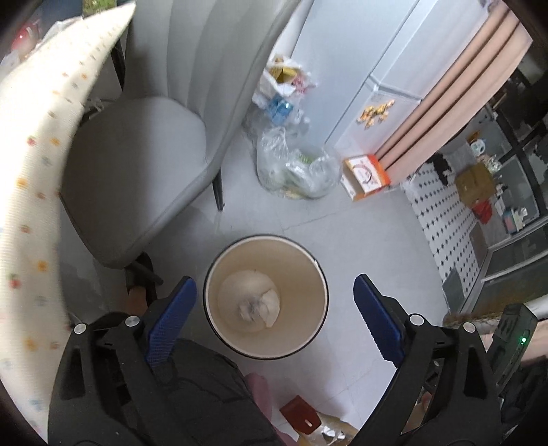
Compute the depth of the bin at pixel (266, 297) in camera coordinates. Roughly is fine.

Roughly 23 in

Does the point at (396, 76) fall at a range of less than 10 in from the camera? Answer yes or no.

No

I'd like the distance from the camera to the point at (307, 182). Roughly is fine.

Roughly 32 in

